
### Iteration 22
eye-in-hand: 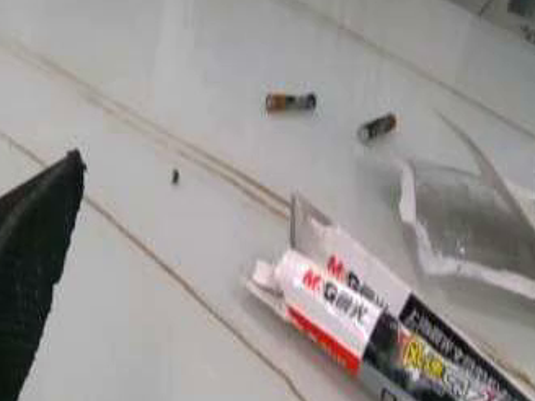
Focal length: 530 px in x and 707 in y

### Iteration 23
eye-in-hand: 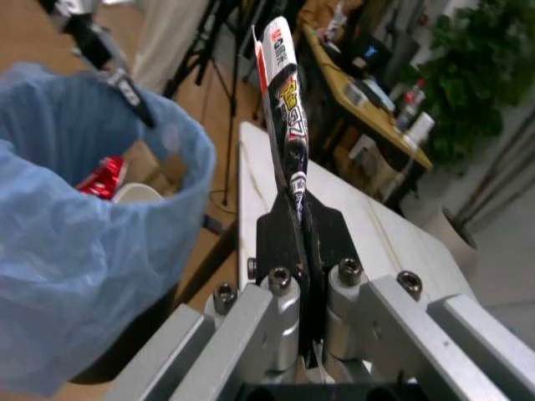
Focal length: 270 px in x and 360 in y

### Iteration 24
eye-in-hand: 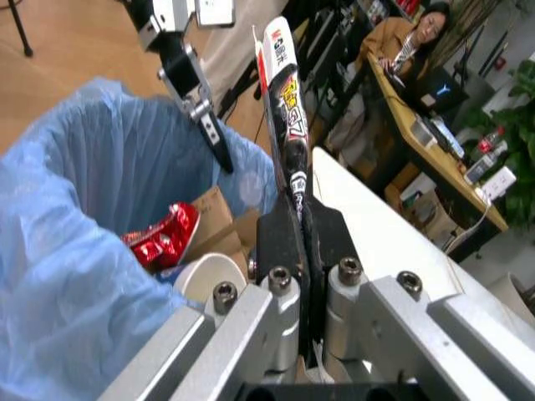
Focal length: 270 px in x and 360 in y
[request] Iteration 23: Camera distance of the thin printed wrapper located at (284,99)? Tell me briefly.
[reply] Roughly 5.3 in.
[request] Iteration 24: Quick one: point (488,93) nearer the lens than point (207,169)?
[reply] No.
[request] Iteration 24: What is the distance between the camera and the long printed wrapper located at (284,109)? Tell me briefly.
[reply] That's 5.3 in.
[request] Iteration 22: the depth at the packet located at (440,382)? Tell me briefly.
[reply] 8.3 in.
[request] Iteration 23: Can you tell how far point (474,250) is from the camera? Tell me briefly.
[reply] That's 79.4 in.
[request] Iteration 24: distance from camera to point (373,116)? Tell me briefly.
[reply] It's 81.7 in away.
